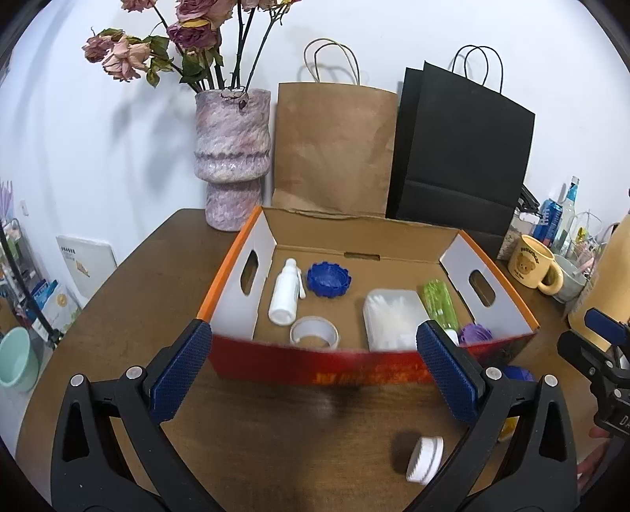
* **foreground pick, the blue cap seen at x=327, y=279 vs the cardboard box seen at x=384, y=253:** the blue cap
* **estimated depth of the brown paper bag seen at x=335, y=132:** 35.8 cm
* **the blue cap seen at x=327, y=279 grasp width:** 5.3 cm
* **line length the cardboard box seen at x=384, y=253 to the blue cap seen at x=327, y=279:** 13.1 cm
